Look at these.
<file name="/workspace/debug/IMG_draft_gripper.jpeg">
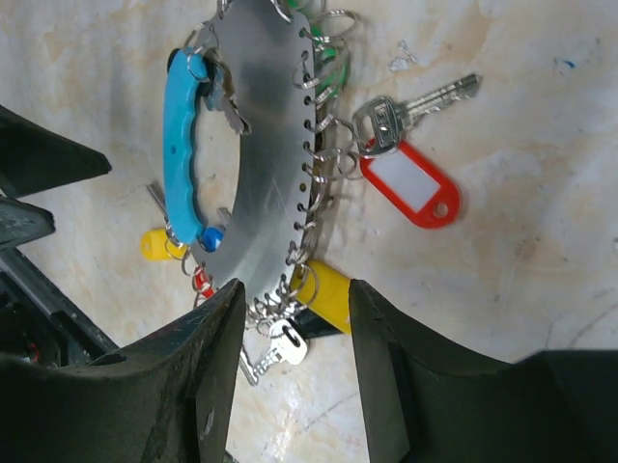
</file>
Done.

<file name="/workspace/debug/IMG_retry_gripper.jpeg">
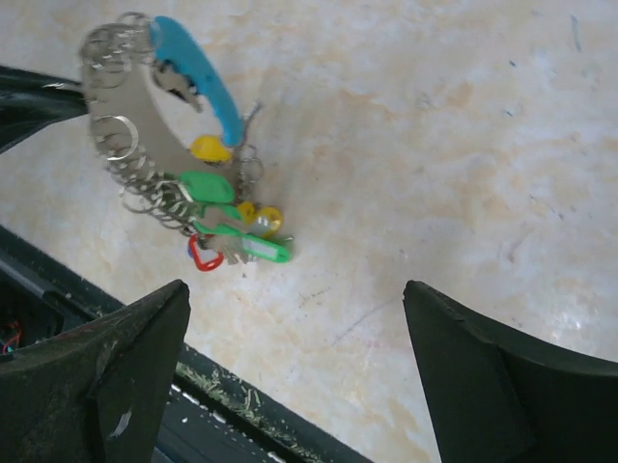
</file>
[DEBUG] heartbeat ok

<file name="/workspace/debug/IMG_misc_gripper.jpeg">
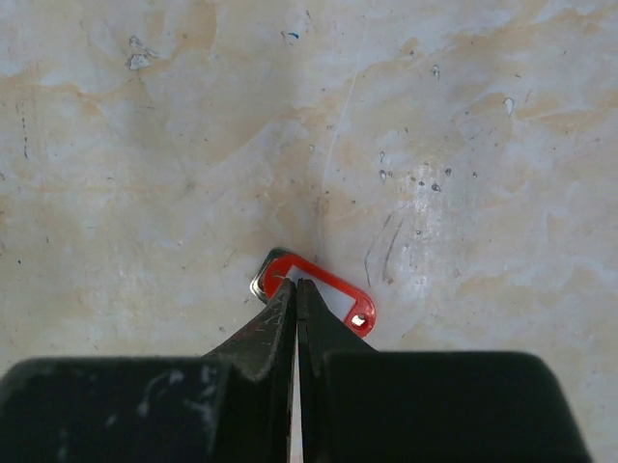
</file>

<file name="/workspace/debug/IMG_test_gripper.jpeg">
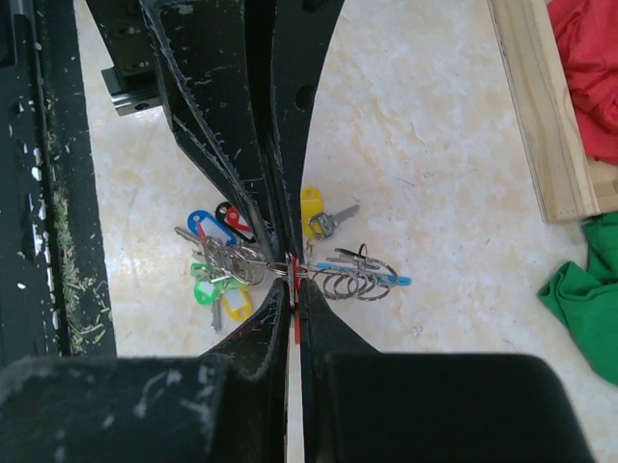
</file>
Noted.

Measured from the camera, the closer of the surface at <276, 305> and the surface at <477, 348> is the surface at <276, 305>.
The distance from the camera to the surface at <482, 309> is 37 cm.
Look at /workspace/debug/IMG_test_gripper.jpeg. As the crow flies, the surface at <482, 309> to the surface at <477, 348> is 4 cm.
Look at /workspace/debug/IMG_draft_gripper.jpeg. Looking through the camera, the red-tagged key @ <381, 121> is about 16 cm away.
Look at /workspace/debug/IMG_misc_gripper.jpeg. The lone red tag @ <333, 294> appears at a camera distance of 15 cm.
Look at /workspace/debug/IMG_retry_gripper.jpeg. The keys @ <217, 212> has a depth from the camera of 27 cm.
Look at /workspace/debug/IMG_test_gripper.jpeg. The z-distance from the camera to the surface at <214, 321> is 33 cm.
